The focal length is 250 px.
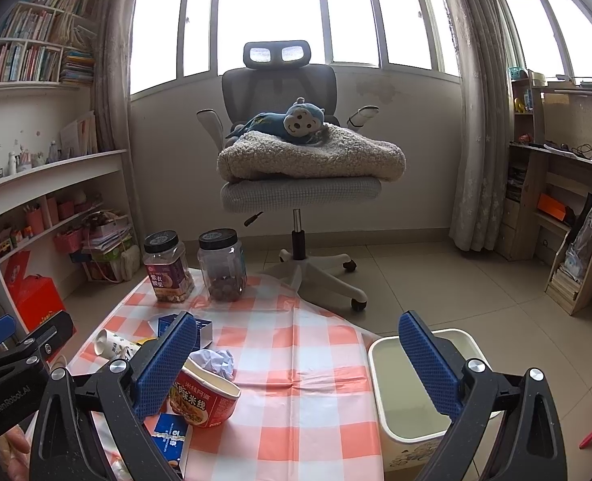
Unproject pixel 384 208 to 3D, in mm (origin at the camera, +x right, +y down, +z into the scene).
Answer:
(533, -196, 1427)

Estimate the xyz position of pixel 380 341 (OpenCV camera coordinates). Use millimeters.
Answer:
(160, 190, 422)

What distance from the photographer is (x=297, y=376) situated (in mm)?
366

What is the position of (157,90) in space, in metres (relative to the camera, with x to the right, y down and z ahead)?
(-0.849, -0.919, 1.144)

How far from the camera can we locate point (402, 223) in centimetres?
145.5

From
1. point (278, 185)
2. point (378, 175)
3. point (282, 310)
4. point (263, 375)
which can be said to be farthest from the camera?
point (378, 175)

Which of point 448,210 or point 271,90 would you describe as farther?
point 448,210

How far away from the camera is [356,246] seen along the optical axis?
4.882 feet

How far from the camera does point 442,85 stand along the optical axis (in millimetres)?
1123

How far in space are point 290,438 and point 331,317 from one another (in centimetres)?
29.4

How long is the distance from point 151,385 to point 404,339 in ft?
0.351

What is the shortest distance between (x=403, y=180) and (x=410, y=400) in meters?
1.288

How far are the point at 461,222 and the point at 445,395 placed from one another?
1.456 m

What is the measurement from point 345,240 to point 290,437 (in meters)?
1.297

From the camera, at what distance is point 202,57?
1.113 meters

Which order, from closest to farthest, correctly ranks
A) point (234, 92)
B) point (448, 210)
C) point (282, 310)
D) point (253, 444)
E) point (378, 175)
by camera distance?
point (253, 444)
point (282, 310)
point (378, 175)
point (234, 92)
point (448, 210)

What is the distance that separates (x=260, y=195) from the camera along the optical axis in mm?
620

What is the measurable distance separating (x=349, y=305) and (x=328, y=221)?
633 millimetres

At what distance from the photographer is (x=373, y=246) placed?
1.456 m

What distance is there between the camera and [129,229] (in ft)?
4.203

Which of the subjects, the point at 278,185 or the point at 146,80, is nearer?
the point at 278,185

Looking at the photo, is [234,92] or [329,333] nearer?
[329,333]

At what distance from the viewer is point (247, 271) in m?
1.286
